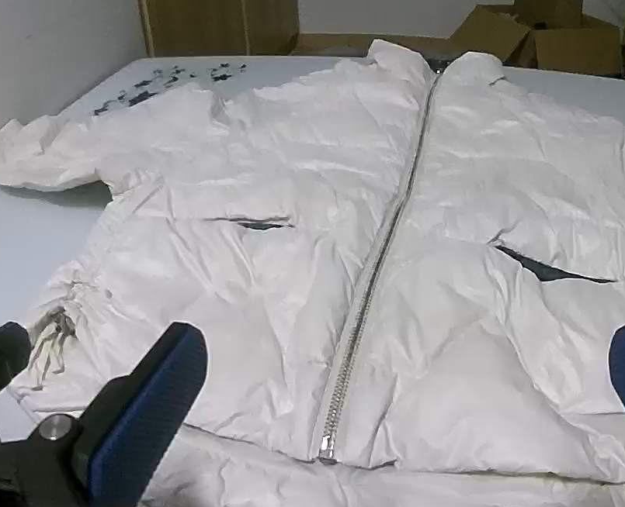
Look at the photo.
- Please compare the spot at pixel [602, 419] and the spot at pixel [393, 245] and say which is nearer to the camera.
- The spot at pixel [602, 419].
- Of the spot at pixel [307, 46] and the spot at pixel [335, 295], which sits deeper in the scene?
- The spot at pixel [307, 46].
- How far away from the viewer does the spot at pixel [189, 497] sit?
- 254mm.
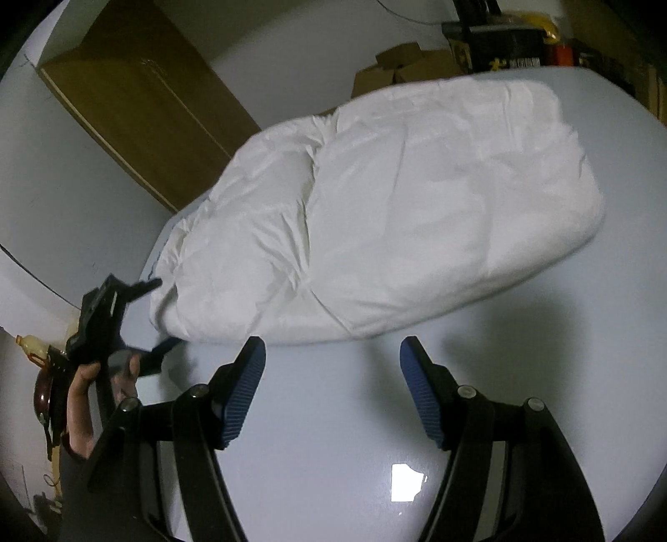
- Please compare the spot at pixel [220, 140] and the spot at pixel [337, 394] and say which is nearer to the camera.
- The spot at pixel [337, 394].
- Of the spot at pixel [344, 82] and the spot at pixel [515, 448], which sits deeper in the scene?
- The spot at pixel [344, 82].
- How far away from the viewer does the spot at pixel [300, 480] sit?
- 128mm.
